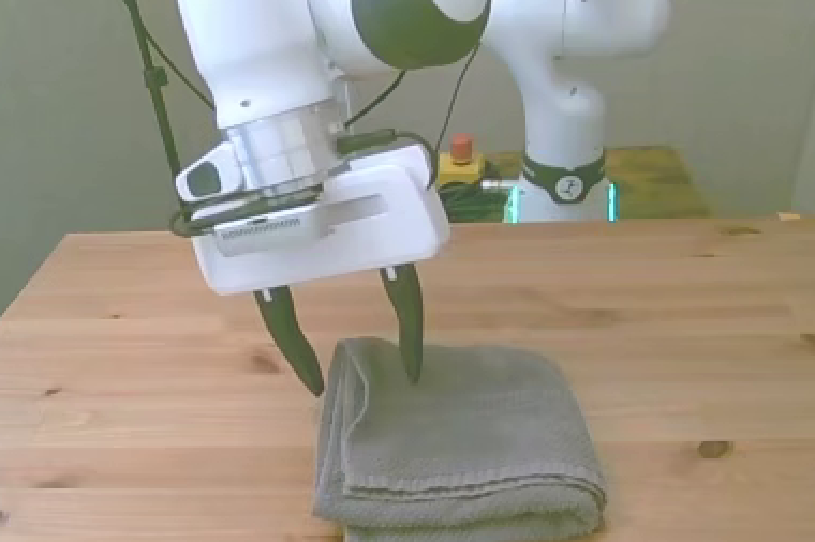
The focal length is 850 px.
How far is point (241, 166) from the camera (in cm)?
59.6
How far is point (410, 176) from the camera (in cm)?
59.1
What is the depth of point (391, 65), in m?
0.598
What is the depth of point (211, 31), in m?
0.563
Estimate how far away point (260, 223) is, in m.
0.639
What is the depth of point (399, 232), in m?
0.604
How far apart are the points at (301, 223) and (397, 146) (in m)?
0.095
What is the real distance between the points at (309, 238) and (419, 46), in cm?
16.2
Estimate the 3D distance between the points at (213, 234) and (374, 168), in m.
0.147
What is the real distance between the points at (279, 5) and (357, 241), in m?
0.169
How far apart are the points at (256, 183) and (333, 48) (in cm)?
11.3
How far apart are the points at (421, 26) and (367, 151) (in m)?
0.097
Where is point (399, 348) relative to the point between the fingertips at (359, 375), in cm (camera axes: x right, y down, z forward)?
3.4, -2.5, -3.4
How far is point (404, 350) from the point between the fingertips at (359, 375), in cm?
5.6
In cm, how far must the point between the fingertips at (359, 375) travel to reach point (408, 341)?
5.8
